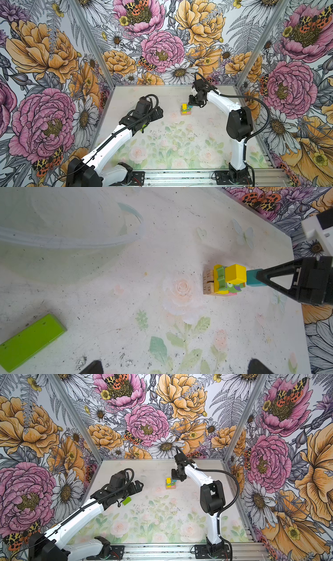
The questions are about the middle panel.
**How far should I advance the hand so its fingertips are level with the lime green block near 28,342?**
Roughly 2.7 inches.

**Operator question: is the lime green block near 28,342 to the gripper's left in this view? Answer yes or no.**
Yes.

